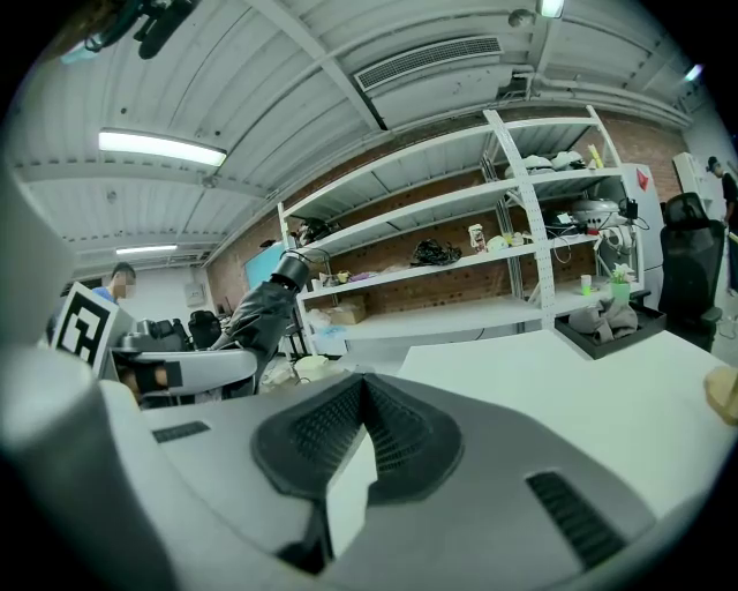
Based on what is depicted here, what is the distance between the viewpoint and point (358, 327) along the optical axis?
159.5 cm

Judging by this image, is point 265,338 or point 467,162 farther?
point 467,162

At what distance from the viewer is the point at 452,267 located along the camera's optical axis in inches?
40.70

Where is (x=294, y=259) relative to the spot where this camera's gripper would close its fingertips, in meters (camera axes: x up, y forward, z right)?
(0.090, 0.086, -0.077)

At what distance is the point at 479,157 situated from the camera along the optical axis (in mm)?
1139

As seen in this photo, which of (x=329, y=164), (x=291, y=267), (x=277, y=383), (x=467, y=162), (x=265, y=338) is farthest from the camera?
(x=329, y=164)

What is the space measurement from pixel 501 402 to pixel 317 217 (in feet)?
6.922

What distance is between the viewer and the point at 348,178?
120.6cm

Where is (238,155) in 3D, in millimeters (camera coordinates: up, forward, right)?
(1674, 1516, -1582)

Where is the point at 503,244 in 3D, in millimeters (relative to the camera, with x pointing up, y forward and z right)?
(298, 915, 860)

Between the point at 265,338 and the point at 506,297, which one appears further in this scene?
the point at 506,297

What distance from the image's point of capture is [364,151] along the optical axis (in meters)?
1.751

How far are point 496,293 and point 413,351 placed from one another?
1399mm

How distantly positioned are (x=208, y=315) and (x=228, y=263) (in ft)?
6.050

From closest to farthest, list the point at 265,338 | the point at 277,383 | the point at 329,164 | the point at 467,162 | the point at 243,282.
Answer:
the point at 265,338 → the point at 467,162 → the point at 277,383 → the point at 329,164 → the point at 243,282

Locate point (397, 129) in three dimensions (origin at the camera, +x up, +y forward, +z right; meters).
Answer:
(1.675, 1.410, 0.315)

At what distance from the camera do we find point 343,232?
4.271 ft

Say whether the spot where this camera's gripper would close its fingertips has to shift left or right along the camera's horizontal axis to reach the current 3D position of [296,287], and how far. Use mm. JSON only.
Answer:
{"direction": "left", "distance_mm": 74}

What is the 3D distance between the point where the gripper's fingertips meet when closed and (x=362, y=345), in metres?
2.074

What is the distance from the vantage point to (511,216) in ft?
4.121

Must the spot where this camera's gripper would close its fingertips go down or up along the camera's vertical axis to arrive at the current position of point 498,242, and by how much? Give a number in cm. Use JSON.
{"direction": "up", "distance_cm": 35.6}

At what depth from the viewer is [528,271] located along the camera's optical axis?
128.0cm

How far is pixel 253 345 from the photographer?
0.452ft

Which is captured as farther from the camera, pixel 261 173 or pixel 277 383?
pixel 261 173

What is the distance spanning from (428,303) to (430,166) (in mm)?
1288

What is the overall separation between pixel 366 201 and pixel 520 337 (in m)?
1.820

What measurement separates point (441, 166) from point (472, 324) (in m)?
1.337
